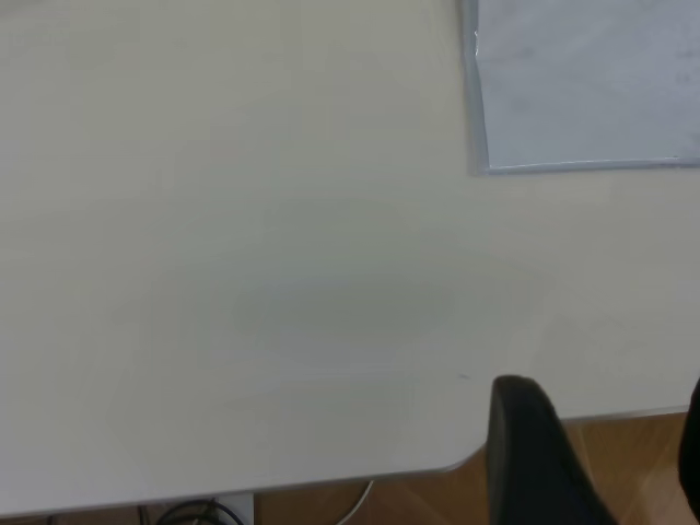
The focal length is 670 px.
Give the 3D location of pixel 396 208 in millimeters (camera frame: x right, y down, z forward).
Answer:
(32, -51, 543)

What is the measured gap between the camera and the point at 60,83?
0.596 metres

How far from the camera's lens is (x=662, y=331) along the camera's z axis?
1.631ft

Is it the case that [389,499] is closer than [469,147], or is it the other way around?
[469,147]

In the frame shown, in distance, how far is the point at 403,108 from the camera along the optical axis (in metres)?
0.587

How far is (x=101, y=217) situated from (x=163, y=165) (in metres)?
0.066

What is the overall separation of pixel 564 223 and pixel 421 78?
185mm

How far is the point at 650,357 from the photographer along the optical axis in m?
0.489

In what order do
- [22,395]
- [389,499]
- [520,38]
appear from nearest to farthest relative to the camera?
[22,395] < [520,38] < [389,499]

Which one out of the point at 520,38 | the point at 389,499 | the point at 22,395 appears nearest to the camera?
the point at 22,395

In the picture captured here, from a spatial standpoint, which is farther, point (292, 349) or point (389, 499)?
point (389, 499)

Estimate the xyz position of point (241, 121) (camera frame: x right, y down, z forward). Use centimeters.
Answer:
(-10.0, -12.8, 57.9)

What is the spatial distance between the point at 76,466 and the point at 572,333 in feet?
1.180

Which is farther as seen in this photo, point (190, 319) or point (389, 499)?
point (389, 499)

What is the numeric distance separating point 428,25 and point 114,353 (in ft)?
1.321

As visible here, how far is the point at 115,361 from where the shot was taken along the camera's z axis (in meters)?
0.485

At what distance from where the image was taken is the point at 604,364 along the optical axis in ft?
1.594

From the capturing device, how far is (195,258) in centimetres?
52.2

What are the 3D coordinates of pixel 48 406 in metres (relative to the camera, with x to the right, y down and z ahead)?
(-0.215, 0.095, 0.471)

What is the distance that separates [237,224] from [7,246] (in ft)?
0.582

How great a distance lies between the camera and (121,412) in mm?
469

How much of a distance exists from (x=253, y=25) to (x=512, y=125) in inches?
10.14

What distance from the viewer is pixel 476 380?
481mm
